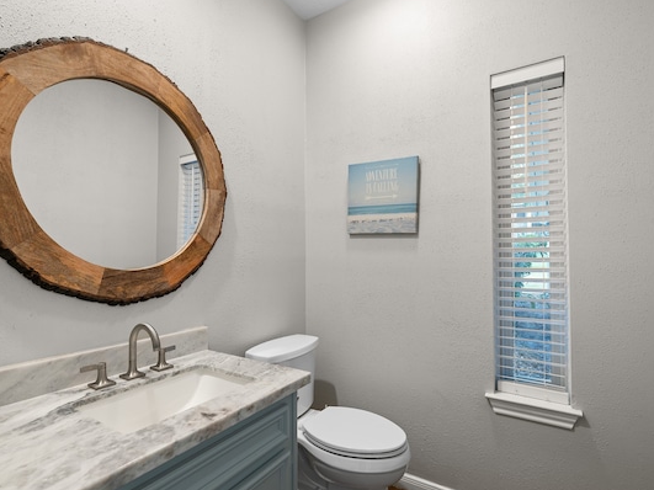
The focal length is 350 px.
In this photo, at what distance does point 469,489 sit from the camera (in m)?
1.68

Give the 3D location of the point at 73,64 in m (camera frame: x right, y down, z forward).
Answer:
(-0.82, -0.58, 1.12)

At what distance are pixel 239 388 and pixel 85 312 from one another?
0.58 meters

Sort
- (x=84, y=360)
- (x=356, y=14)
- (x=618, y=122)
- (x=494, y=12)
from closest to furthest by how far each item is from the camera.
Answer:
1. (x=84, y=360)
2. (x=618, y=122)
3. (x=494, y=12)
4. (x=356, y=14)

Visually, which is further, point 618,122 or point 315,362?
point 315,362

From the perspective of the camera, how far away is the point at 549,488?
1.51 m

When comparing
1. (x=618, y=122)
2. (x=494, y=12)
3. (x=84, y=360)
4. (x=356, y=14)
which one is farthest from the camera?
(x=356, y=14)

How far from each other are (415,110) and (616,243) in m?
1.08

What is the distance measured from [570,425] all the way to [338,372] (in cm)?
113

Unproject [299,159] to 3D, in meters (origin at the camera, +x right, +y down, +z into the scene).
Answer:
(-0.17, -0.53, 2.17)

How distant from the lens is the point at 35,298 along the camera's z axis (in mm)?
1041

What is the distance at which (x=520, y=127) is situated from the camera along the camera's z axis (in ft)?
5.44

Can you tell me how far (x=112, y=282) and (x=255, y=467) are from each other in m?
0.77

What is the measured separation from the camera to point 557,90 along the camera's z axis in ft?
5.17

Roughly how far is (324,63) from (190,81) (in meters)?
0.96

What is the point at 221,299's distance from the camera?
1635 millimetres

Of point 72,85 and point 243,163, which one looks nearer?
point 72,85

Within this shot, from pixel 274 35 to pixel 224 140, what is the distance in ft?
2.54

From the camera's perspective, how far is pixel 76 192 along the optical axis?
1.15 meters

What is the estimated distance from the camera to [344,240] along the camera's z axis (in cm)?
205

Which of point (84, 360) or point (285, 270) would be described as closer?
point (84, 360)

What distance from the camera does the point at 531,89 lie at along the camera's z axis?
1.63 metres

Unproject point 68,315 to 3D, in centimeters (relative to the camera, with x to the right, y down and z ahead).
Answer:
(-84, 23, 111)
